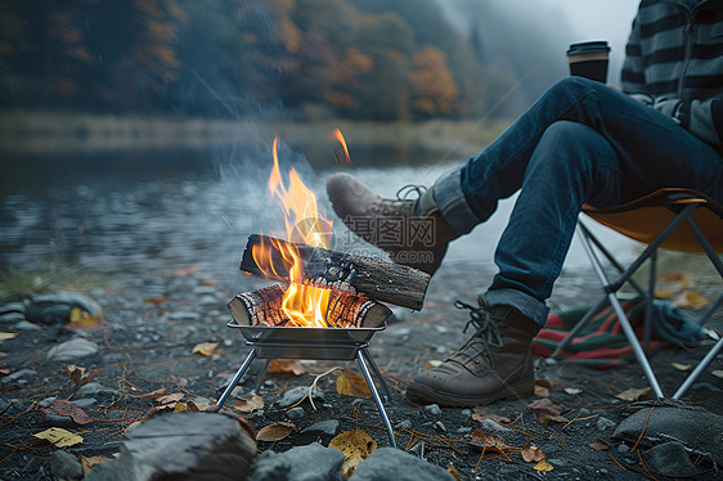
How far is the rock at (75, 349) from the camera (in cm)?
182.1
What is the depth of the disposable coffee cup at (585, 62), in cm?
161.0
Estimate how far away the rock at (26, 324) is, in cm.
206.8
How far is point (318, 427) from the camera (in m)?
1.257
